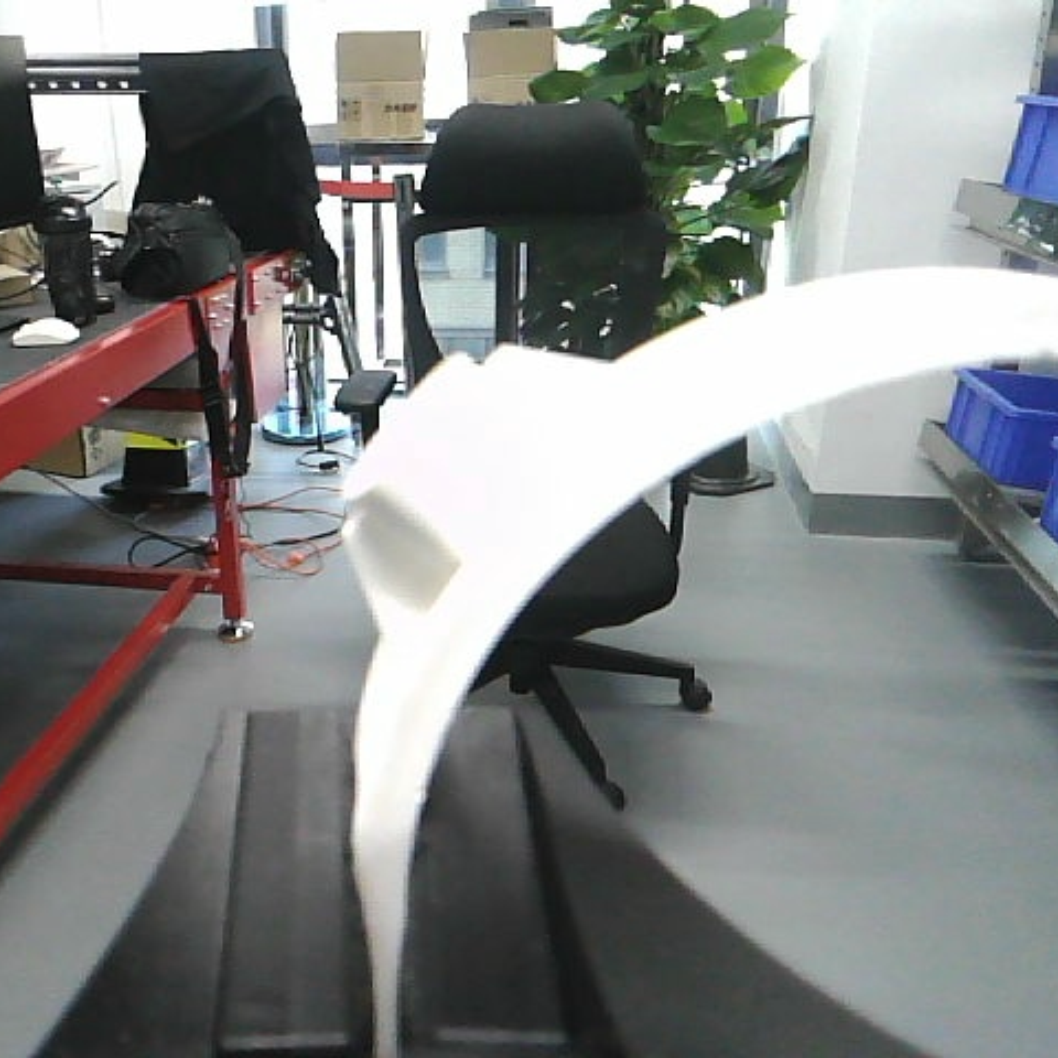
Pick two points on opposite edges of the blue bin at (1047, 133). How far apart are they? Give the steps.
Real size ≈ 16.6 cm
Endpoints: (1043, 199), (1050, 98)
Apparent size = √((1050 − 1043)² + (199 − 98)²) = 101 px
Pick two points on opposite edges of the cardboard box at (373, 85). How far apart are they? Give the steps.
Real size ≈ 23.9 cm
Endpoints: (338, 85), (422, 85)
Apparent size = 422 − 338 = 84 px
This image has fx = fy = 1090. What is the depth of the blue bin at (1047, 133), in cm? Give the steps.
Distance = focal length × real size / apparent size = 1090 × 16.6 / 101 = 179.1 cm
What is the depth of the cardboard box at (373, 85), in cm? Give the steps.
Distance = focal length × real size / apparent size = 1090 × 23.9 / 84 = 310.1 cm
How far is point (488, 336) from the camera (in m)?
2.066
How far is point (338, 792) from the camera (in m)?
0.091
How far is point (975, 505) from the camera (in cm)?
210.7
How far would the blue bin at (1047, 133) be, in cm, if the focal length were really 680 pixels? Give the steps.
Distance = focal length × real size / apparent size = 680 × 16.6 / 101 = 111.8 cm
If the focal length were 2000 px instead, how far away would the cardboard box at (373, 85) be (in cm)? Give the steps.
Distance = focal length × real size / apparent size = 2000 × 23.9 / 84 = 569.0 cm
